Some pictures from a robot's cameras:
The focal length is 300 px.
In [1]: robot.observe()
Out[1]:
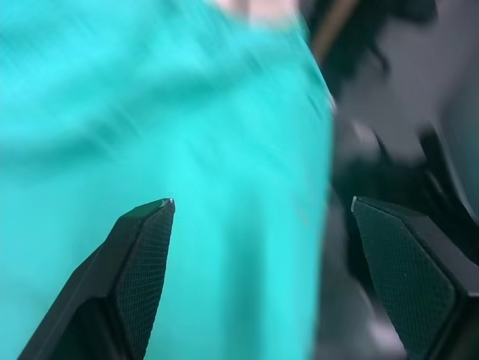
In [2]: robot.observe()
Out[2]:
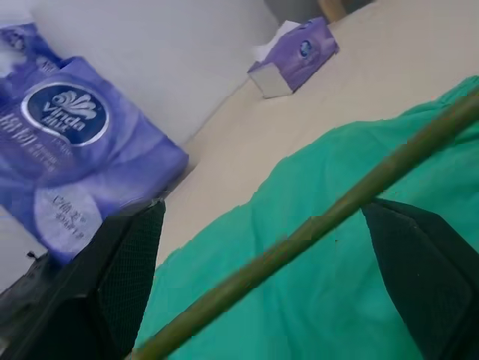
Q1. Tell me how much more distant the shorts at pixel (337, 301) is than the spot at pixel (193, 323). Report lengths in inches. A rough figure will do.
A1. The shorts at pixel (337, 301) is 2 in farther back.

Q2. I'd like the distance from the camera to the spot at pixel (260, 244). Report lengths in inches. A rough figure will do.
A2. Roughly 7 in.

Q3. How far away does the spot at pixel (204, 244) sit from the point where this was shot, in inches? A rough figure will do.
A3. 10 in.

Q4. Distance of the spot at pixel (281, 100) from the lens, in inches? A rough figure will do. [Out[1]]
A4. It's about 8 in away.

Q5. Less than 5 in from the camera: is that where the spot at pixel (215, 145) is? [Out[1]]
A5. No

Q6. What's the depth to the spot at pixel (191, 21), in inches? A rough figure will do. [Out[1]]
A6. Around 8 in.

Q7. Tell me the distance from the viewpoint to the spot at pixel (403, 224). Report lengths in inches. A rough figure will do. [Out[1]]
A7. Close to 3 in.

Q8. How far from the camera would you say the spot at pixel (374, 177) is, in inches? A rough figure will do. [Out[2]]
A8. About 3 in from the camera.

